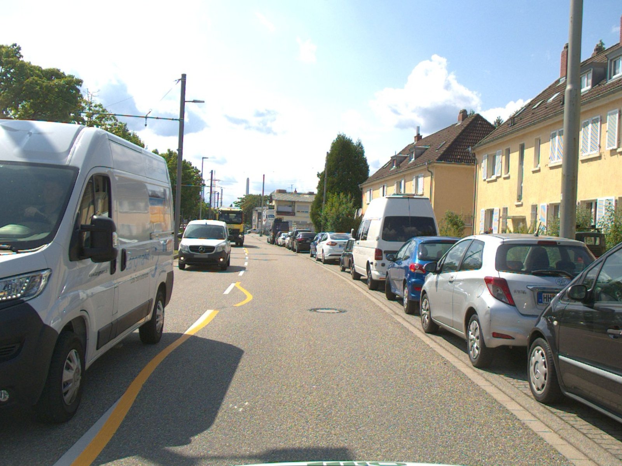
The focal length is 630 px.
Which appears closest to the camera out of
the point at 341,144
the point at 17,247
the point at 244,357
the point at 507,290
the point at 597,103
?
the point at 17,247

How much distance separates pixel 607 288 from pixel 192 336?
575 centimetres

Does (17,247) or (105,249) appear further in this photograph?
(105,249)

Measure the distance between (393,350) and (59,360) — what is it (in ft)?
14.5

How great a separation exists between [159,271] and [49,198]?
1.67m

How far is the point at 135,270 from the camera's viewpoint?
6.89 m

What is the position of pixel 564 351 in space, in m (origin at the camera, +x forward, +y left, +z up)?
(5.98, -2.43, -1.08)

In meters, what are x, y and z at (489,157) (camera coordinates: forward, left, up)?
(34.60, -9.91, 3.98)

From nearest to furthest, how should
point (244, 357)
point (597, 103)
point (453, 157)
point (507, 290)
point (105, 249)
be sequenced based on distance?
point (105, 249)
point (507, 290)
point (244, 357)
point (597, 103)
point (453, 157)

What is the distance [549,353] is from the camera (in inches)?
223

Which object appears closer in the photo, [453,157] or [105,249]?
[105,249]

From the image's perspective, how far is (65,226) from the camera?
5.89 metres

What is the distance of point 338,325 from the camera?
34.0ft

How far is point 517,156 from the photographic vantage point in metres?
30.6

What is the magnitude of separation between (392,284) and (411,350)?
6112mm

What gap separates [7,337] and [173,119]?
34174 millimetres

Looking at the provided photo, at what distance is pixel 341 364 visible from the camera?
23.6 ft

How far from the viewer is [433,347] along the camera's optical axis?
8378 millimetres

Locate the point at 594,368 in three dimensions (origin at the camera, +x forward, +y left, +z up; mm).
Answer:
(4784, -2181, -993)

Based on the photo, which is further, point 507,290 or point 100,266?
point 507,290

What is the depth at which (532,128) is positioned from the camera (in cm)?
2845

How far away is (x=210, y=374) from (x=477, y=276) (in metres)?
3.24

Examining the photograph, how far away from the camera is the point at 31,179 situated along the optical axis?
6683mm
